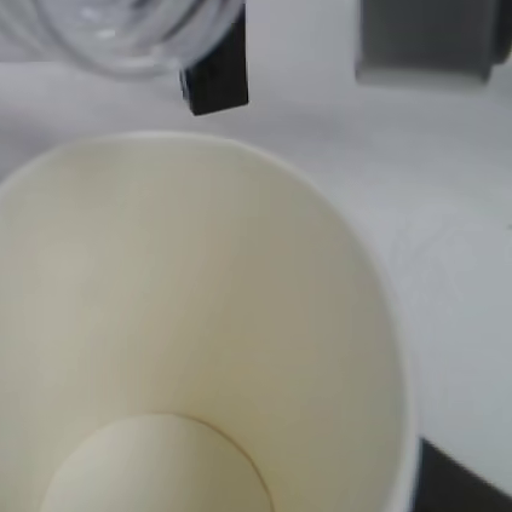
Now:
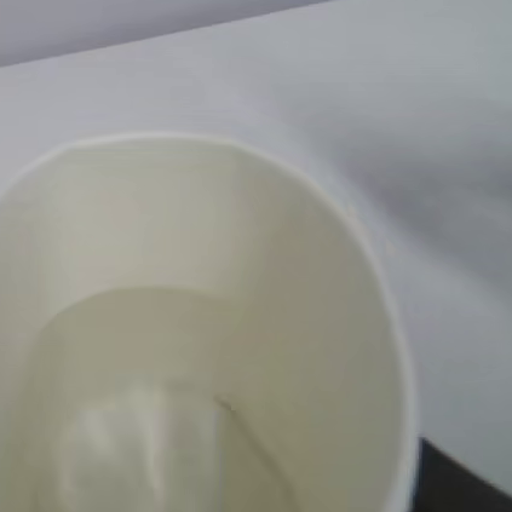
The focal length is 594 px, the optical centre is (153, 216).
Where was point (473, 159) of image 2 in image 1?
[68, 75]
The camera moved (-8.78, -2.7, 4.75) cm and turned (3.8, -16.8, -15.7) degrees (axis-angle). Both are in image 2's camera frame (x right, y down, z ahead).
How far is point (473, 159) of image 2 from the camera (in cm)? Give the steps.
Match in image 1: (68, 75)
Lens distortion: small
With the camera's turn undone = (68, 75) rotated by (-3.8, 16.8, 15.7) degrees = (277, 121)
Parallax in x = 277 - 473 = -196 px
Pixels from centre = 277 - 153 = 124 px
Depth = (focal length × move right - pixels from centre × move ahead) / parallax = (594 × (-8.78) - 124 × 4.75) / (-196) = (-5215.32 - 589) / (-196) = -5804.32 / (-196) = 29.6 cm
